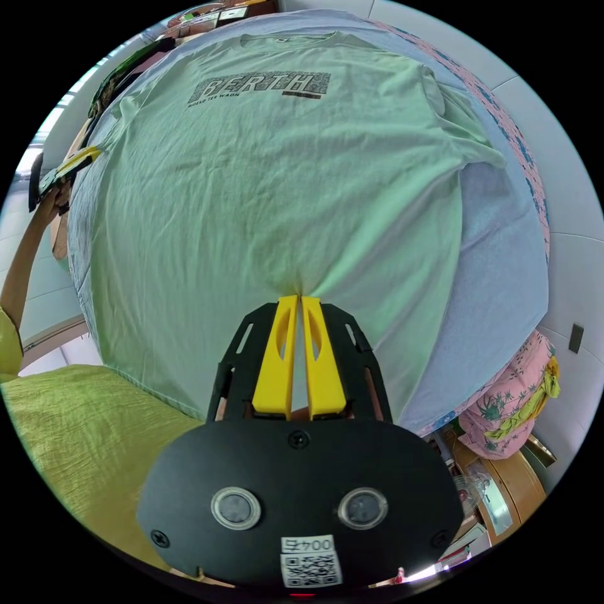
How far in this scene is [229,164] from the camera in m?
0.152

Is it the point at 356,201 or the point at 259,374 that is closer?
the point at 259,374

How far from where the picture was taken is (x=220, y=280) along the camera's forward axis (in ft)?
0.608

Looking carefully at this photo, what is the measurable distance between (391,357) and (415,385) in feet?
0.245

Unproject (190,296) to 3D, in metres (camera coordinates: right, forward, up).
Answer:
(-0.141, 0.190, 0.012)

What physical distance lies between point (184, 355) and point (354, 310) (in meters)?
0.238

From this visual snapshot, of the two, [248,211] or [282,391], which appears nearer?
[282,391]

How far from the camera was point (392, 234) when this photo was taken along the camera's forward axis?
0.166 m

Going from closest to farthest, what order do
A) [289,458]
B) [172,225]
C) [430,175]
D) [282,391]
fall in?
[289,458], [282,391], [430,175], [172,225]

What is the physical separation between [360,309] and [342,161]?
0.167 m

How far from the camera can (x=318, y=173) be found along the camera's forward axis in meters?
0.156

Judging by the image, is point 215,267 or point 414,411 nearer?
point 215,267

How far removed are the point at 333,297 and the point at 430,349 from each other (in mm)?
154

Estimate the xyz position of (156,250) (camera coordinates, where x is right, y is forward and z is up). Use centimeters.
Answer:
(-19.6, 17.6, 7.3)

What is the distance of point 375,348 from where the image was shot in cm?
19.9

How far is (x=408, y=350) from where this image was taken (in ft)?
0.649

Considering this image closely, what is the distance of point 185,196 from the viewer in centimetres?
16.1

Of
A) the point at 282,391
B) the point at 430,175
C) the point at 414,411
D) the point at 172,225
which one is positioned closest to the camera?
the point at 282,391

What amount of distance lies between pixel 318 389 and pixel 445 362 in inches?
10.37

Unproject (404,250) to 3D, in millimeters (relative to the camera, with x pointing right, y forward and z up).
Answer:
(111, 169, 61)

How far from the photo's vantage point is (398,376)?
20.8cm

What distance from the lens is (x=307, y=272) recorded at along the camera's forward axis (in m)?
0.181

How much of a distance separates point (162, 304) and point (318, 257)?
21.6 centimetres
